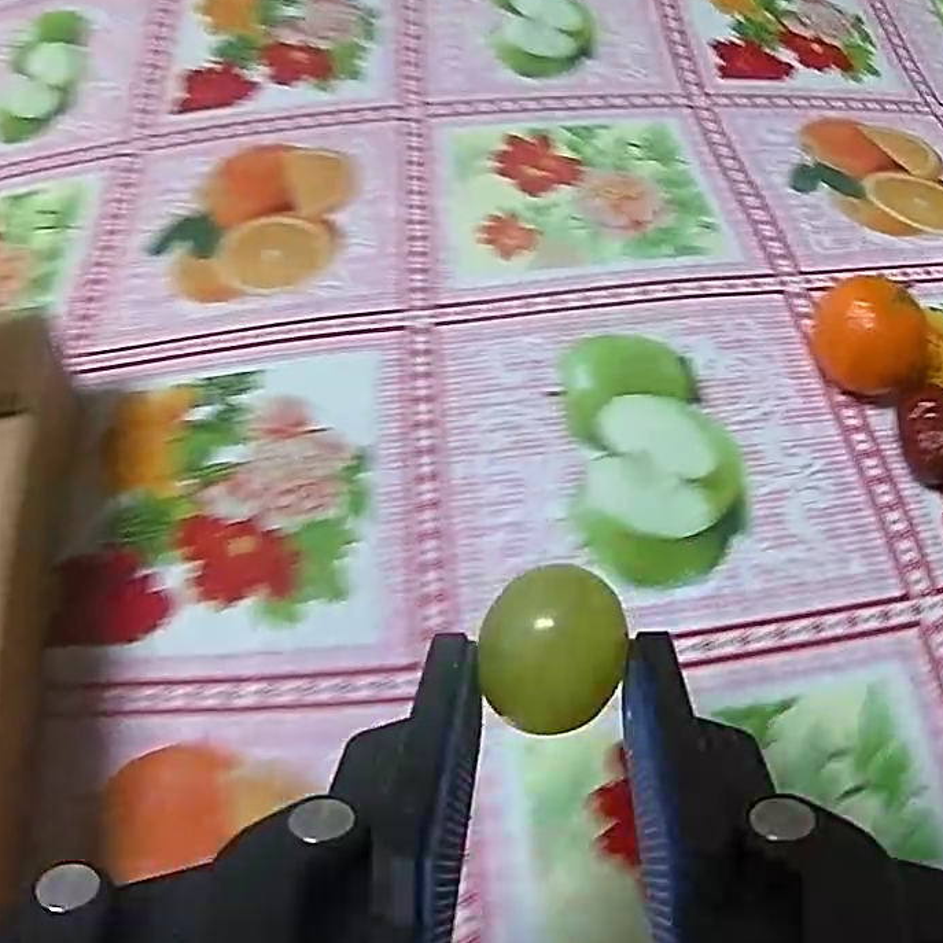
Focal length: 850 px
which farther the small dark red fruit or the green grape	the small dark red fruit
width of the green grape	0.021 m
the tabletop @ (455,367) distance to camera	0.254 m
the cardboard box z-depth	0.198 m
